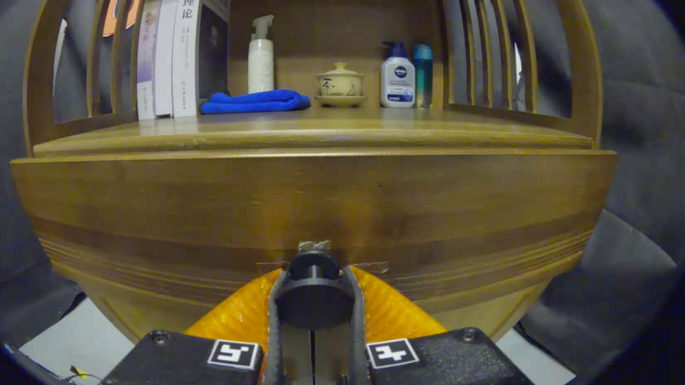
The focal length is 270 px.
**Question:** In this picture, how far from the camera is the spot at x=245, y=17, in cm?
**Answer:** About 40.9 cm.

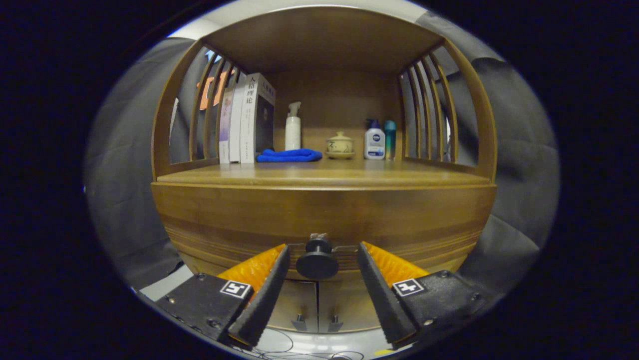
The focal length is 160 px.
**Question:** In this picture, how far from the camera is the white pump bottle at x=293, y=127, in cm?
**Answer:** About 46.6 cm.

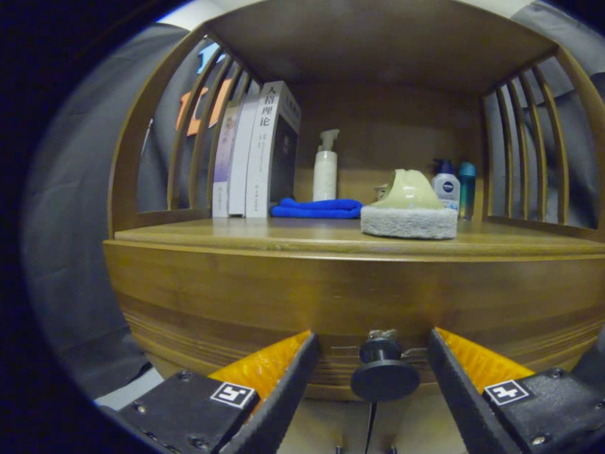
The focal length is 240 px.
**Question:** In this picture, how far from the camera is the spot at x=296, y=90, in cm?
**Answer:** About 47.8 cm.

